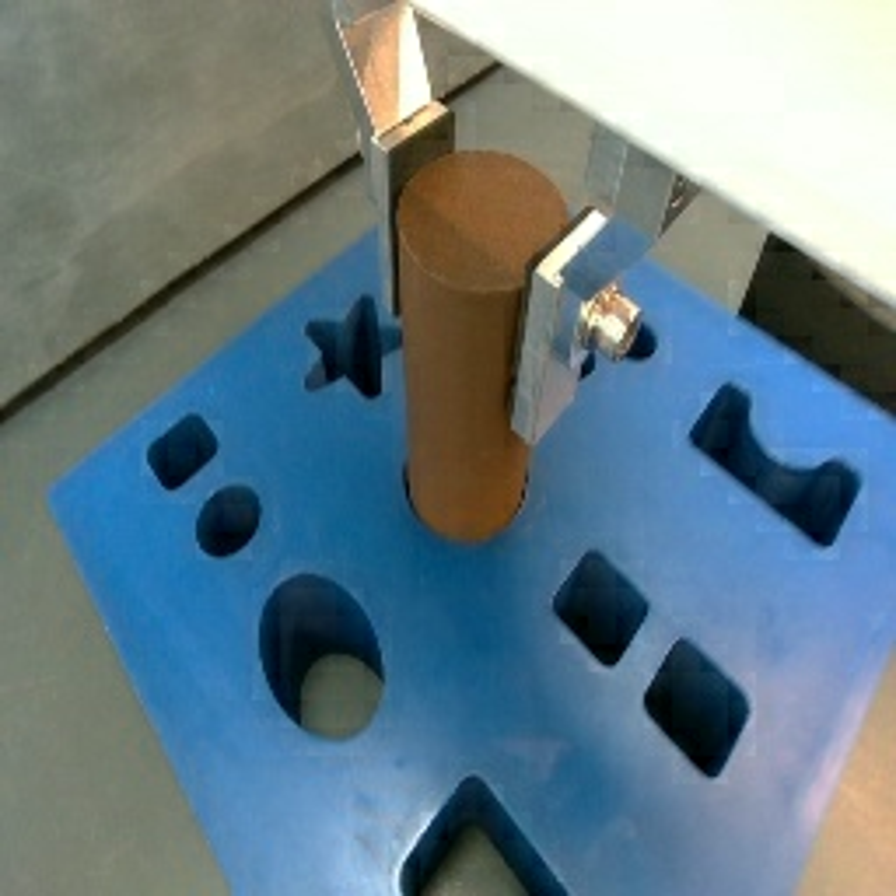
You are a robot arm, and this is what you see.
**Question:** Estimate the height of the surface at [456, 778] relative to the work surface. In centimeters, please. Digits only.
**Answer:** 5.0

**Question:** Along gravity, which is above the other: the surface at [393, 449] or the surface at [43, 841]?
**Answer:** surface at [393, 449]

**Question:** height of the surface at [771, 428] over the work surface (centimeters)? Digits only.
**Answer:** 4.9

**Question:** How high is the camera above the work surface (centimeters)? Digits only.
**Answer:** 20.5

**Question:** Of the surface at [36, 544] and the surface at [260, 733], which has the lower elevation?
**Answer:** surface at [36, 544]

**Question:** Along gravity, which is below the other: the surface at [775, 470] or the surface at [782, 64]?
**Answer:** surface at [775, 470]

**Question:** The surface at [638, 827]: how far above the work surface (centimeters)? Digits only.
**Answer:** 5.1

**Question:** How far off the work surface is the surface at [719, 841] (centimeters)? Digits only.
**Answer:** 5.1

